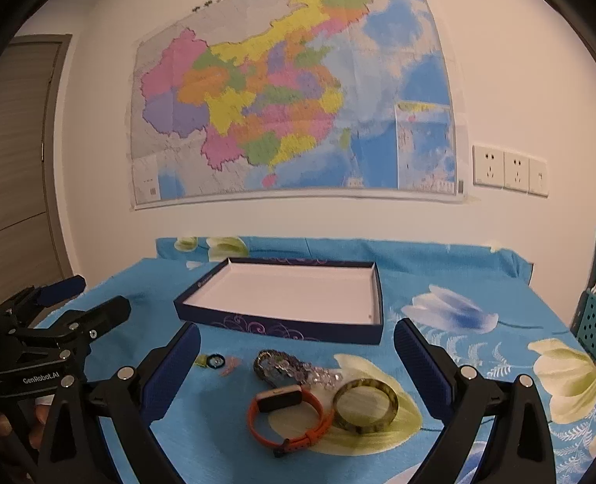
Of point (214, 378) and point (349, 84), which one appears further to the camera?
point (349, 84)

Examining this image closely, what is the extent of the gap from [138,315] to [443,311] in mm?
491

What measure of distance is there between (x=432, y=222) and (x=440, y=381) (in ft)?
1.550

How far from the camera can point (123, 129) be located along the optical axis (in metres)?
0.593

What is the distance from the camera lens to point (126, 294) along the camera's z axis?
1.275 ft

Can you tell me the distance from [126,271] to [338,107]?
2.103 ft

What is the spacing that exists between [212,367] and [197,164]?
1.651 feet

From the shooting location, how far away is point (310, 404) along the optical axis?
0.608 feet

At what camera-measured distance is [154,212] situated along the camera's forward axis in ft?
2.117

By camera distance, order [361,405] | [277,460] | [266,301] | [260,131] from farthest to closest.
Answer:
[260,131] > [266,301] > [361,405] > [277,460]

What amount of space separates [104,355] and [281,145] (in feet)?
1.676

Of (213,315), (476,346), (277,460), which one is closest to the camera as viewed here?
(277,460)

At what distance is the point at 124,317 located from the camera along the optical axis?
12.5 centimetres

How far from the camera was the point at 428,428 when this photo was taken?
0.135 meters

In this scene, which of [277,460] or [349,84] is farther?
[349,84]

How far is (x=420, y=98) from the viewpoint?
38.4cm

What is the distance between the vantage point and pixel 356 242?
1.641 feet

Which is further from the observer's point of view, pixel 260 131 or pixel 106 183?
pixel 106 183

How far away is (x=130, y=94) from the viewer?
1.795 feet

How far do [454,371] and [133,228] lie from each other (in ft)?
2.956

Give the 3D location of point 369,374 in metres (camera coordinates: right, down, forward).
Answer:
(0.076, 0.138, 0.215)

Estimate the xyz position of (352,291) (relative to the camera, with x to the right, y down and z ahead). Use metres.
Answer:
(0.090, 0.082, 0.381)

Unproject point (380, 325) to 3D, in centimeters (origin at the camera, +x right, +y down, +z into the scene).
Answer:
(9.4, 9.3, 24.8)
